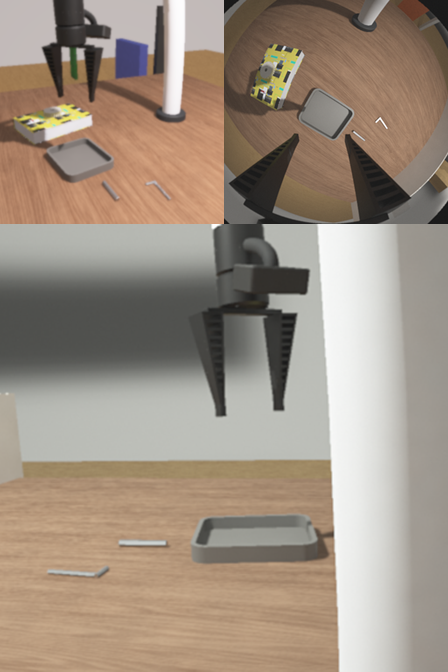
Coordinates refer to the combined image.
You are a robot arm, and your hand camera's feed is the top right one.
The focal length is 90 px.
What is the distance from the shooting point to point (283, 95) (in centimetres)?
22.6

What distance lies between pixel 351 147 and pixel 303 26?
365 mm

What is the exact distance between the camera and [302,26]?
19.7cm

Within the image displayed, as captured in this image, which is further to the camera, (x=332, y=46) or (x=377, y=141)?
(x=377, y=141)

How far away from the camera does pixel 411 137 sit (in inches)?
12.40

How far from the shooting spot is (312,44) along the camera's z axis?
21.8 centimetres

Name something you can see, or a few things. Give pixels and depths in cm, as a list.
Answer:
- gear [269,70]: 18.3 cm
- book [281,77]: 20.2 cm
- tray [326,114]: 26.2 cm
- hex key [382,121]: 27.9 cm

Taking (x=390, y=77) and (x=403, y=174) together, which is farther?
(x=403, y=174)

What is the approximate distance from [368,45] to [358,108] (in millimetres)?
211

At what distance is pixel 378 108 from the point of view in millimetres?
273

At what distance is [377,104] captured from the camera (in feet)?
0.886

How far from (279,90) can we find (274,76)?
1.82 inches

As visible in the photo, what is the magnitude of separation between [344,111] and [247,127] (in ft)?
1.330

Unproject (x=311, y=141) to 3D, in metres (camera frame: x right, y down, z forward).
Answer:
(-0.080, 0.098, 0.281)

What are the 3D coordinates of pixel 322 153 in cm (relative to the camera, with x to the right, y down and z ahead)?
(-4.5, 14.4, 29.3)

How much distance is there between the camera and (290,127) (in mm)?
266

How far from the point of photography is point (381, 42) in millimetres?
227

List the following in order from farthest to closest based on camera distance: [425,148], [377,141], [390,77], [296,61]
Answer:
[425,148]
[377,141]
[390,77]
[296,61]
